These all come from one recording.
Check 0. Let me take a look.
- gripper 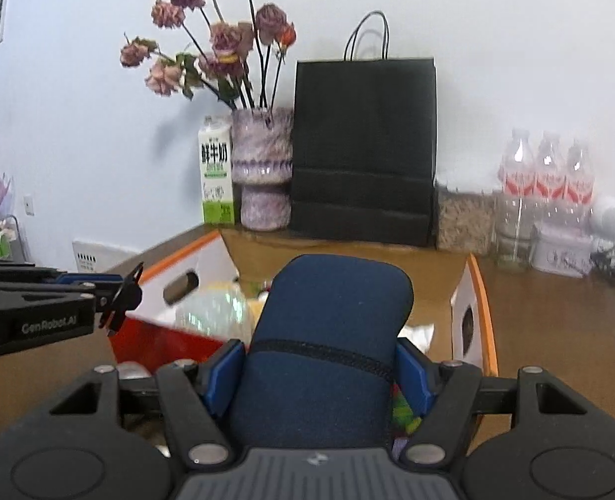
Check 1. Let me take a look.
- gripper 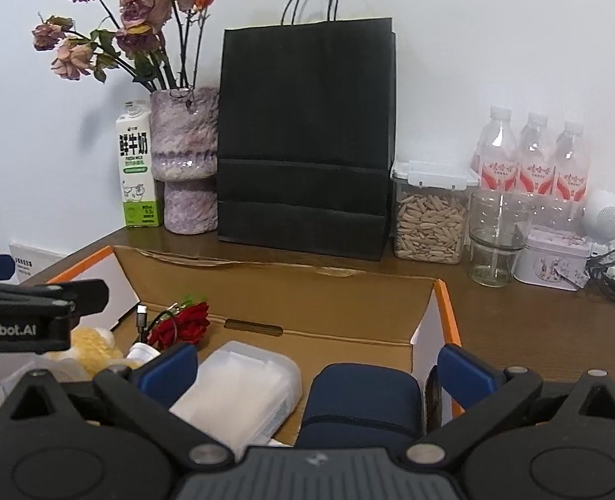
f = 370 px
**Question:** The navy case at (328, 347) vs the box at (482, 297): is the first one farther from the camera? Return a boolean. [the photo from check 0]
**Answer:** False

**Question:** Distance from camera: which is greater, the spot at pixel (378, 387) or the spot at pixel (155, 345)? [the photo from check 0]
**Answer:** spot at pixel (155, 345)

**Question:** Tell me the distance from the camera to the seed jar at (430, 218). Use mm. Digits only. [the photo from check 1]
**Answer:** 468

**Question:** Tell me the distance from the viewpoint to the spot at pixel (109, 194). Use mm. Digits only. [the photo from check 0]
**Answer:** 1046

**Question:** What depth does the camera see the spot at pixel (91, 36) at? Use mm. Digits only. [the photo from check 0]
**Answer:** 889

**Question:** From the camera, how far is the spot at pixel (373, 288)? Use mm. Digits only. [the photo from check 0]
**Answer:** 149

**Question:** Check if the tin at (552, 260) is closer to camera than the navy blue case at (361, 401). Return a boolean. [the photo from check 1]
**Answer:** False

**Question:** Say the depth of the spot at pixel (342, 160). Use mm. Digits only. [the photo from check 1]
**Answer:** 472

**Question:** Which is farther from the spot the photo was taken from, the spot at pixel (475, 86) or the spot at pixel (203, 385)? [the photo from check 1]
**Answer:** spot at pixel (475, 86)

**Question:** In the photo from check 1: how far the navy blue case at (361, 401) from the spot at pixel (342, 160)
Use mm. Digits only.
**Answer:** 342

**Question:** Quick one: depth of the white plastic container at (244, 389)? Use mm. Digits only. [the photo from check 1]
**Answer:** 213

